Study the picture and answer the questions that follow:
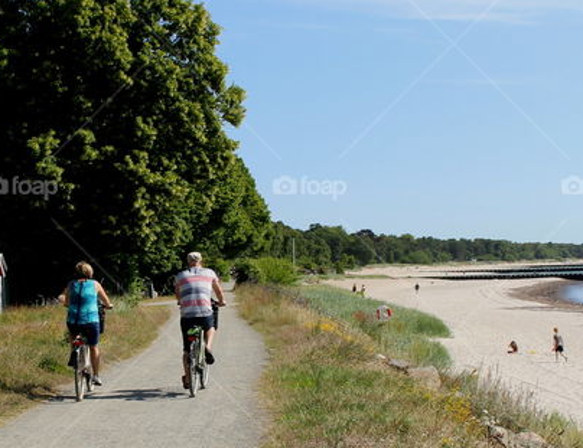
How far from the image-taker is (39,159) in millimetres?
38034

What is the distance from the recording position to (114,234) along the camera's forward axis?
3940 cm

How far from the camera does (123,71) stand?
39043mm

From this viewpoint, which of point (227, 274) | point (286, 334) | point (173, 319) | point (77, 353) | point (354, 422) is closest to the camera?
point (354, 422)

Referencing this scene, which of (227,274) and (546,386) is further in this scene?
(227,274)

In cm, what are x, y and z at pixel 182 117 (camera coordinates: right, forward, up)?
(-408, 4009, 396)

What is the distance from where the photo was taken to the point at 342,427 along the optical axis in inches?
426

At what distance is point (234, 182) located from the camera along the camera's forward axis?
57.6 meters

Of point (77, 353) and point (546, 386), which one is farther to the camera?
point (546, 386)

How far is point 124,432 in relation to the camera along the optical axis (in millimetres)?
11544

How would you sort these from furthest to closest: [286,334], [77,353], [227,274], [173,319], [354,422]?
[227,274] > [173,319] > [286,334] > [77,353] > [354,422]

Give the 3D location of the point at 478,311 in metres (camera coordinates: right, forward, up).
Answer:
(12.42, 70.77, -5.89)

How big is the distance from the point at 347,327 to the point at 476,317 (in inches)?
1353

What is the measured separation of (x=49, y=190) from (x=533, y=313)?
4038 cm

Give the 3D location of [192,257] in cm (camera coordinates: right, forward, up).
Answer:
(-141, 1512, -48)

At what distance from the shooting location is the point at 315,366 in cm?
1722

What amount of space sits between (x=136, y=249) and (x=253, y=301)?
19.4ft

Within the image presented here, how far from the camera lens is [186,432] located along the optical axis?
454 inches

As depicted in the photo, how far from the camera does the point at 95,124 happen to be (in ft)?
129

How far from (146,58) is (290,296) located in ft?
42.0

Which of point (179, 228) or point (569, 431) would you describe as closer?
point (569, 431)

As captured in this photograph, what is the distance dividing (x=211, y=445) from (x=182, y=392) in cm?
445

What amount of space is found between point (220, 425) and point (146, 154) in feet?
91.7
